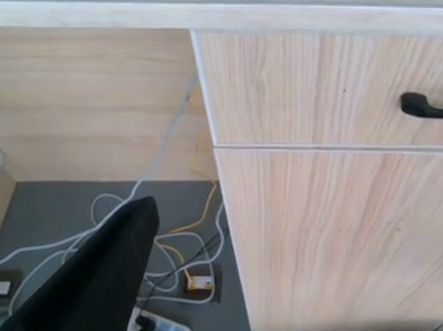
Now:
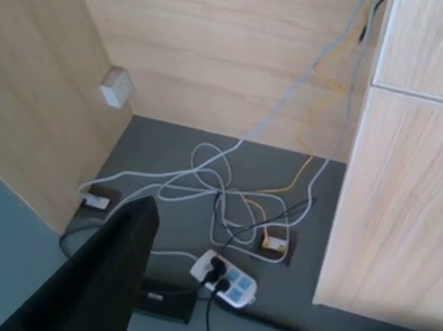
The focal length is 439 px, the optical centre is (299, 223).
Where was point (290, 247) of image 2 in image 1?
[216, 282]
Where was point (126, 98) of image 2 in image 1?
[0, 168]
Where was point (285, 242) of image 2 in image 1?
[210, 278]
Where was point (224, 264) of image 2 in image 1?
[152, 320]
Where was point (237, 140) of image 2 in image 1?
[135, 183]
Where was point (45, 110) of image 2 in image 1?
out of view
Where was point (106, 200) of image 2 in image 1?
[7, 284]
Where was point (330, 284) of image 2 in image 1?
[260, 315]
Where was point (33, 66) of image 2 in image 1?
out of view
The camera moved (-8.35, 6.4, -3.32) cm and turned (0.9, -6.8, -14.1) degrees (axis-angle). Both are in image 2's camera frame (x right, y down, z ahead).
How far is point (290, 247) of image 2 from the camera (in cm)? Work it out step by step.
Same point in image 1: (216, 282)
Lens distortion: small
With the camera's turn undone = (216, 282) rotated by (-0.9, 6.8, 14.1) degrees = (256, 273)
Shift in x = 256 − 290 = -34 px
Pixels from centre = 256 − 299 = -43 px
Depth = (focal length × move right − pixels from centre × move ahead) ÷ shift = (439 × (-8.35) − (-43) × (-3.32)) ÷ (-34) = (-3665.65 − 142.76) ÷ (-34) = -3808.41 ÷ (-34) = 112.0 cm
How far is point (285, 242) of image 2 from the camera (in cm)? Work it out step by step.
Same point in image 1: (210, 278)
Lens distortion: small
With the camera's turn undone = (210, 278) rotated by (-0.9, 6.8, 14.1) degrees = (251, 267)
Shift in x = 251 − 285 = -34 px
Pixels from centre = 251 − 299 = -48 px
Depth = (focal length × move right − pixels from centre × move ahead) ÷ shift = (439 × (-8.35) − (-48) × (-3.32)) ÷ (-34) = (-3665.65 − 159.36) ÷ (-34) = -3825.01 ÷ (-34) = 112.5 cm
